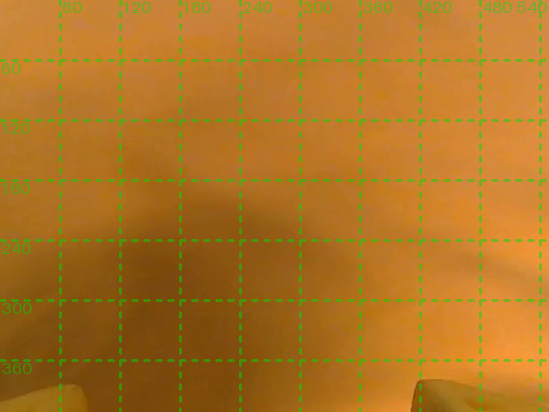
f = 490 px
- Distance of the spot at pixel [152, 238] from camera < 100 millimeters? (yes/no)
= No.
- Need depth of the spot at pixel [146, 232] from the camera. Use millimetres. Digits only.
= 173
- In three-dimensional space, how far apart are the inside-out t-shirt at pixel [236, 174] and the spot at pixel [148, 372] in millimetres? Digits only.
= 76
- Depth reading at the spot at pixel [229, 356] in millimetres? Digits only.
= 165
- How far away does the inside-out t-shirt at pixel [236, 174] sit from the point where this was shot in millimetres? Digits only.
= 179
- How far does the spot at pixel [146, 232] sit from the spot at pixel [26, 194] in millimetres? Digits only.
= 47
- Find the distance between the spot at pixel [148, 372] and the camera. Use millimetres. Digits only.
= 162
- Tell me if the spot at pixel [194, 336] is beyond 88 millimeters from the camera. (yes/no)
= Yes.
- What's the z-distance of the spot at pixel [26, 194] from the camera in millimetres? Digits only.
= 174
